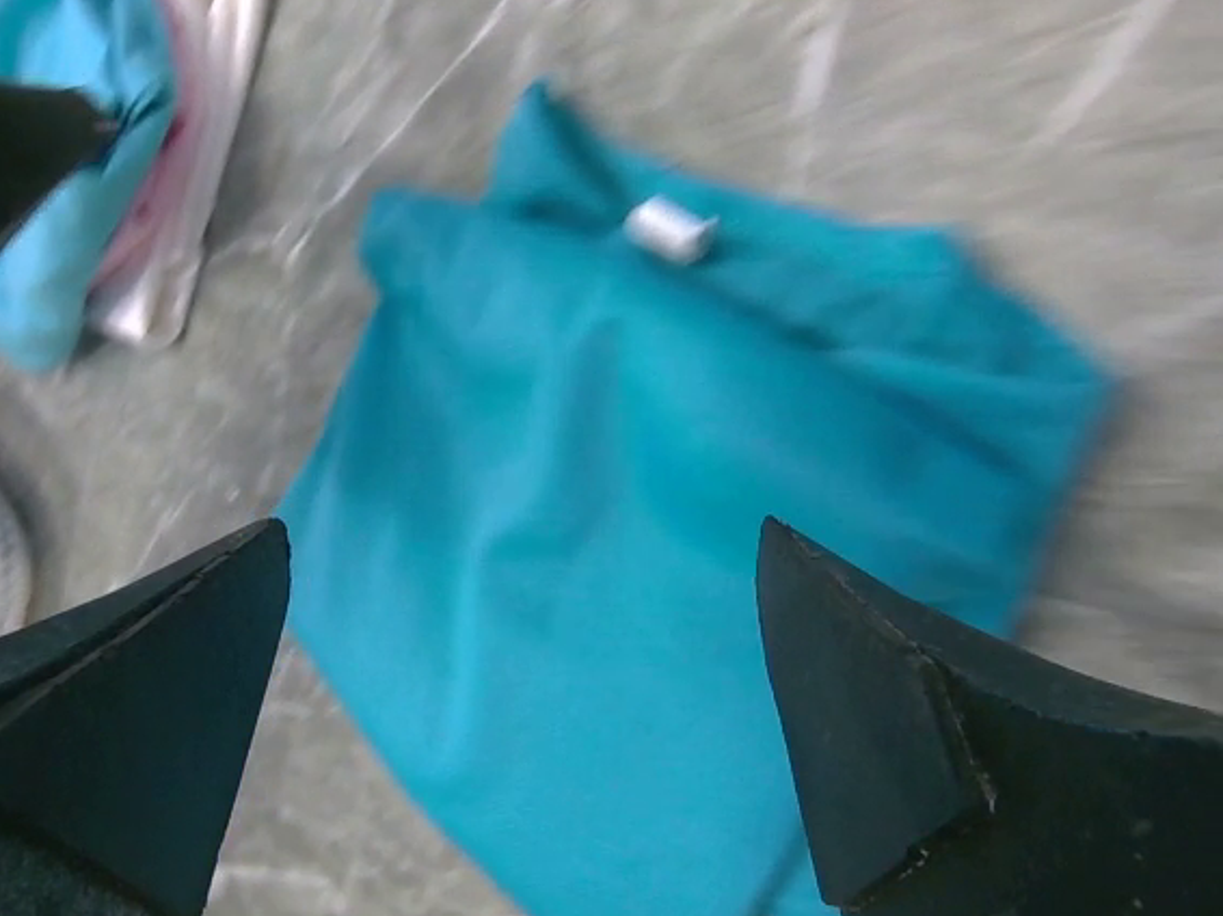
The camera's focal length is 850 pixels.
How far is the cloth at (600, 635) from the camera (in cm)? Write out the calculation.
Physical span ≈ 21.8 cm
Endpoints: (497, 882), (781, 204)
Span in the image = √((781 - 497)² + (882 - 204)²) = 735 px
Distance = focal length × physical span / span in the image = 850 × 21.8 / 735 = 25.2 cm
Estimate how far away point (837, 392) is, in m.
0.21
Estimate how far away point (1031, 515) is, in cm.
19.7
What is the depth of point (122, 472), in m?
0.47
